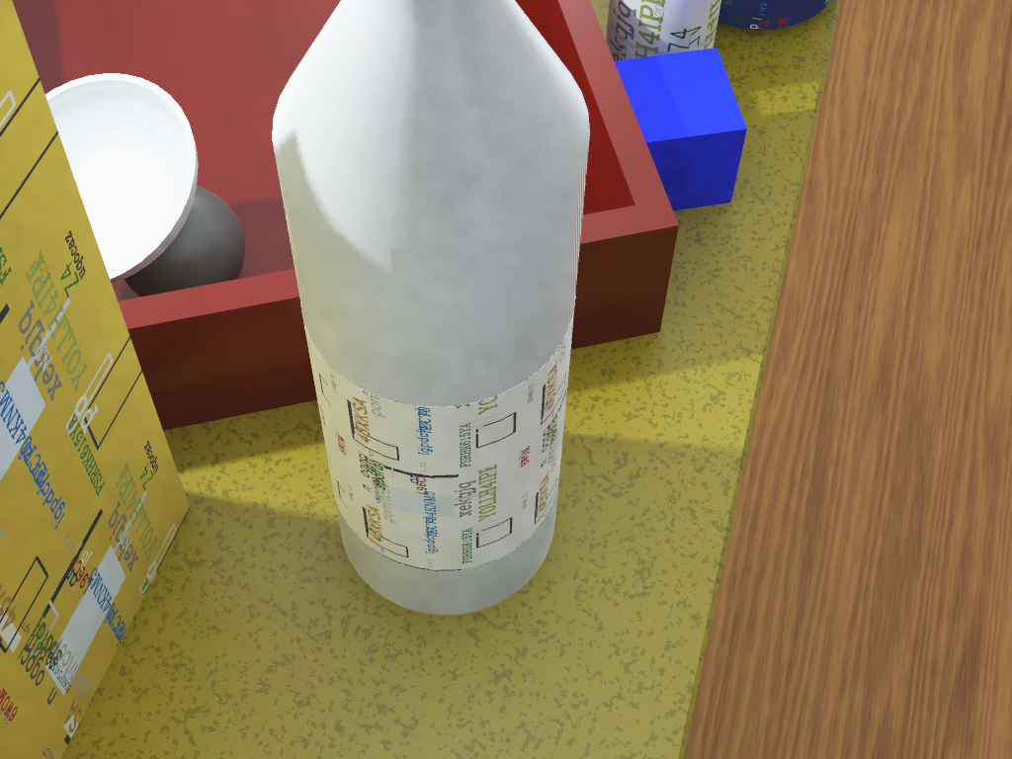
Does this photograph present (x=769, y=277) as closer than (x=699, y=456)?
No

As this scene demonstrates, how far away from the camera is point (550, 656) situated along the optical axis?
574 millimetres

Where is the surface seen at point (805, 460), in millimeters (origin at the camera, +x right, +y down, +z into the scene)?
(288, 77, 1426)

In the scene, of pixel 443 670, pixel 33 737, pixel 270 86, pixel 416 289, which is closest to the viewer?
pixel 416 289

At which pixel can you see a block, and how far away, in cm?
(688, 124), 65.7 cm

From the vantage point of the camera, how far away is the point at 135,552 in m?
0.563

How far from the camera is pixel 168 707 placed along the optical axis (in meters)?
0.561

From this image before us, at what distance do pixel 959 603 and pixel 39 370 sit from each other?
1076mm

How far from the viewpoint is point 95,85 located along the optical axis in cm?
61.1

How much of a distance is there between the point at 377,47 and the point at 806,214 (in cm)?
128.0

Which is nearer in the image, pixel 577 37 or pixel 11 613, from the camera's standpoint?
pixel 11 613

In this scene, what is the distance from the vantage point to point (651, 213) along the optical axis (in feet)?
1.962

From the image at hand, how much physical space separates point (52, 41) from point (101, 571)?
329mm

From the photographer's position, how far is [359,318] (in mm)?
423

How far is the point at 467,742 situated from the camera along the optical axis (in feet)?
1.822

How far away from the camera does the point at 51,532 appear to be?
0.487 m

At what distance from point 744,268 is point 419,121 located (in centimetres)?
33.4

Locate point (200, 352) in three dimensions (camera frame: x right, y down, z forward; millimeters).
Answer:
(-121, -11, 587)
